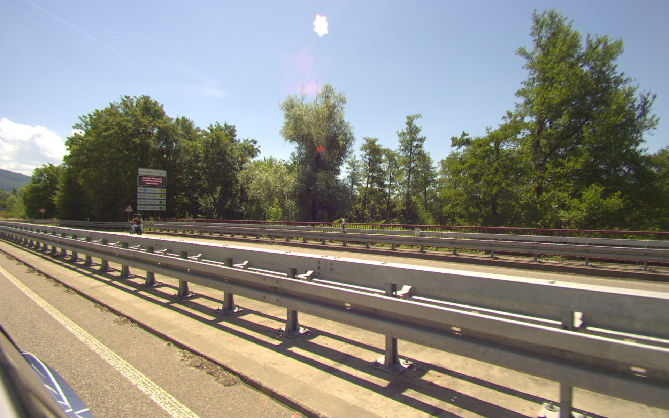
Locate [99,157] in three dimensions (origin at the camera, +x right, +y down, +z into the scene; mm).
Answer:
(-31066, -6547, 47081)

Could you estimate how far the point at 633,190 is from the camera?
2229cm

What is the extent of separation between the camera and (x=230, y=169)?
128 ft

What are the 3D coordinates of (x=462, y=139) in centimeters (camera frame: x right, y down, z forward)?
(1020, -505, 2663)

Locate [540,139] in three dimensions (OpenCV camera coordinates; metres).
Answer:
(15.94, -4.98, 26.20)

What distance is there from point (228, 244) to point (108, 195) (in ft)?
99.8

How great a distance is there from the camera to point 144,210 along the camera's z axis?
36116 millimetres

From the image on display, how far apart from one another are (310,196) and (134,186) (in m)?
22.6

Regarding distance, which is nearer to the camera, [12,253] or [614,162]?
[12,253]

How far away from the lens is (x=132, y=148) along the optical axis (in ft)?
129

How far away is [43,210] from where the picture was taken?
63.1 m

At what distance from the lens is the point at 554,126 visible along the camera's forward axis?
83.5 feet

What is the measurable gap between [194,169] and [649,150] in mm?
41297

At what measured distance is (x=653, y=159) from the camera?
23.3 metres

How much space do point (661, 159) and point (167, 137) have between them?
4384 centimetres

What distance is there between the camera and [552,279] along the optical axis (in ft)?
30.7

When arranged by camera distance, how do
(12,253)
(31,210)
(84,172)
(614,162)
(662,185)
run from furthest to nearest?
(31,210)
(84,172)
(662,185)
(614,162)
(12,253)

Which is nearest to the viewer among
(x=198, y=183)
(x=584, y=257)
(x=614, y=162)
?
(x=584, y=257)

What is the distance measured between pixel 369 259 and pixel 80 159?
1895 inches

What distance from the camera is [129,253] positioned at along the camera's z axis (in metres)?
7.62

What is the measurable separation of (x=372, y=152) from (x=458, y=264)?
28.4 meters

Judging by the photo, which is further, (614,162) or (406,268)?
(614,162)

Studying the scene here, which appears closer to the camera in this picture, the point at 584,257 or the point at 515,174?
the point at 584,257
